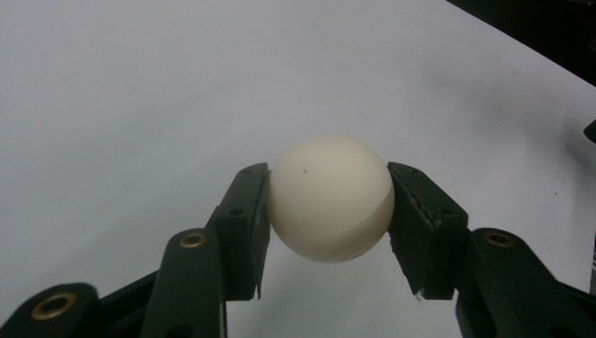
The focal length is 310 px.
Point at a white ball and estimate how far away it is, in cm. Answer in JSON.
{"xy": [329, 196], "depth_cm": 7.4}
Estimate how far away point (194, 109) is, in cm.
20.8
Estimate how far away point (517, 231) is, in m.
0.218
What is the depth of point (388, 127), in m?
0.246
